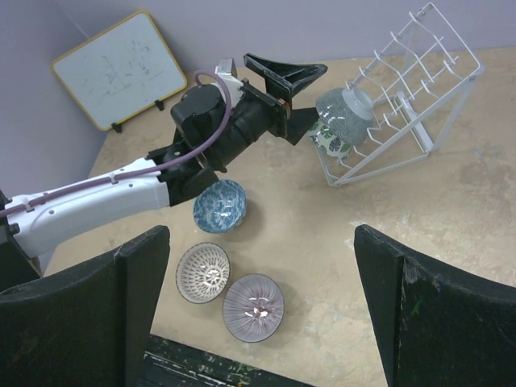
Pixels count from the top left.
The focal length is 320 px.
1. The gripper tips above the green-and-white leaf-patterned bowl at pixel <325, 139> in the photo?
no
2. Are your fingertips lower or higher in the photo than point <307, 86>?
lower
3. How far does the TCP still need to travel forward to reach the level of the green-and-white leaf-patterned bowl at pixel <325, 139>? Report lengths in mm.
~341 mm
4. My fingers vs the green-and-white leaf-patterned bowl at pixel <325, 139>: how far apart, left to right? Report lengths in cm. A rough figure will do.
11 cm right
